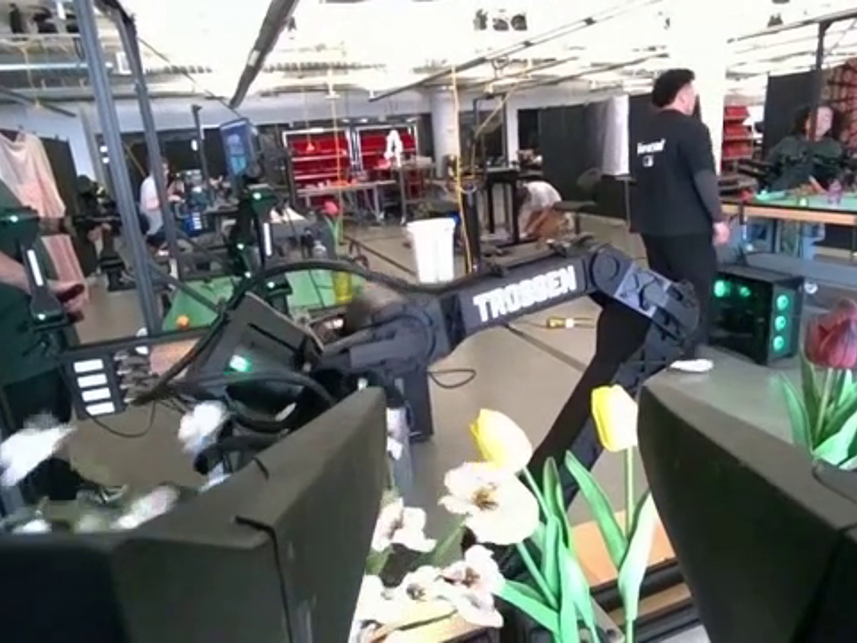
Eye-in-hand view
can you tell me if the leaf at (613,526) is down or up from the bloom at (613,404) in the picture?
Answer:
down
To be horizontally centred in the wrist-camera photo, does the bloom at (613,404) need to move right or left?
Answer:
left
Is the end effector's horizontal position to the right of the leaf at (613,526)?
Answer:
no
